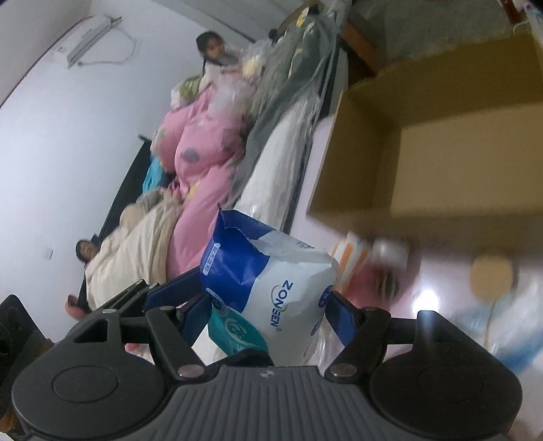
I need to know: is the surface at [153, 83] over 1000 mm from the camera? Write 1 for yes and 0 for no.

1

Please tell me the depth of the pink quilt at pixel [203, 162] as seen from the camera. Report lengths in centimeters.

77.2 cm, roughly.

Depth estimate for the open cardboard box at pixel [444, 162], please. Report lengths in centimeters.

The open cardboard box at pixel [444, 162] sits about 28.4 cm away.

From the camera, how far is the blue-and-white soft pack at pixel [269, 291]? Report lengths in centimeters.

It's roughly 11.1 cm from the lens.

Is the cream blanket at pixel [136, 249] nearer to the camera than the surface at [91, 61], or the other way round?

The cream blanket at pixel [136, 249].

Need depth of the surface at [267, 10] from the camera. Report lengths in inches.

I'd say 88.0 in.

